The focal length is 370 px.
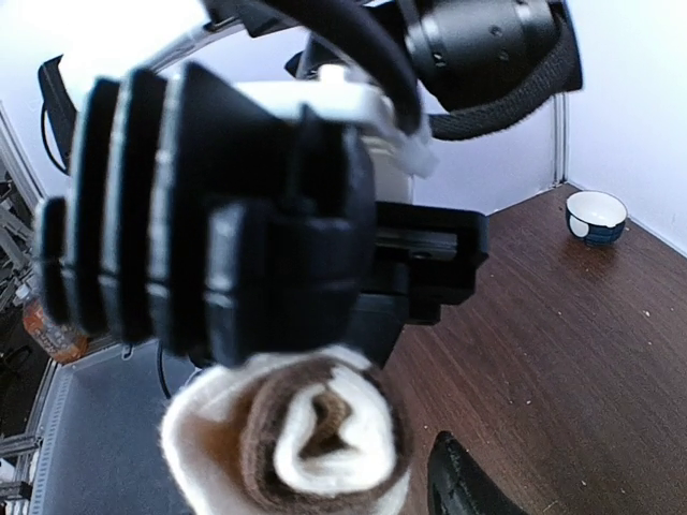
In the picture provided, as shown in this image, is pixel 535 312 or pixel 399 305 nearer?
pixel 399 305

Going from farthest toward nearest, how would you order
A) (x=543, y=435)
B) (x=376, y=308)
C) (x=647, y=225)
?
(x=647, y=225) → (x=543, y=435) → (x=376, y=308)

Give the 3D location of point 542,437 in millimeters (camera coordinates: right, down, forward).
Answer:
(215, 202, 330)

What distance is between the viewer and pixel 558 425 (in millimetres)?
334

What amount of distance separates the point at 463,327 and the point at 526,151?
45.5 cm

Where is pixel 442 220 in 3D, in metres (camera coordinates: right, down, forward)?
(0.027, -0.010, 0.101)

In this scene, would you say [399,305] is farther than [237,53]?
No

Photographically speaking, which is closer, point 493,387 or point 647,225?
point 493,387

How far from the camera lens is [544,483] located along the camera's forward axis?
28.8 centimetres

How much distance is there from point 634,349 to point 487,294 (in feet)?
0.78

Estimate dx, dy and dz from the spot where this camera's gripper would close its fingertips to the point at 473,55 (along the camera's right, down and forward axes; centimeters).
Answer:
(4.1, -12.3, 1.5)

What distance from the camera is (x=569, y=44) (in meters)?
0.09

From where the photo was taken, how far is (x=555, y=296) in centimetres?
48.0

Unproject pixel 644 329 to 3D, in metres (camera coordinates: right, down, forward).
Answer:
(0.410, 0.104, 0.382)

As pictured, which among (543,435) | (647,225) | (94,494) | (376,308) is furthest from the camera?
(647,225)

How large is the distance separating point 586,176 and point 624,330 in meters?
0.42

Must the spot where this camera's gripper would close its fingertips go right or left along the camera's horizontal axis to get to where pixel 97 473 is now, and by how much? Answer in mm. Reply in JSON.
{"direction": "left", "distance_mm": 388}

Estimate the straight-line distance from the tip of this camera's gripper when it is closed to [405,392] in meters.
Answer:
0.37

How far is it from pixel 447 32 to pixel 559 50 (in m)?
0.04

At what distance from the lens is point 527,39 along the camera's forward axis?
0.10 meters

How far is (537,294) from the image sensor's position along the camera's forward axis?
49.4 centimetres

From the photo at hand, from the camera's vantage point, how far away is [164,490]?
368mm

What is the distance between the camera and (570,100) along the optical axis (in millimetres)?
627

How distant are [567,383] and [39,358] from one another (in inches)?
42.95

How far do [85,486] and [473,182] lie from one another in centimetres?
89.1

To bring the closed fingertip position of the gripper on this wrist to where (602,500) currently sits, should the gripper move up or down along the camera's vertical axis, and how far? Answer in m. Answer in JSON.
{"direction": "down", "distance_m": 0.195}

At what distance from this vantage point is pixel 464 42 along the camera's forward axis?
0.348 feet
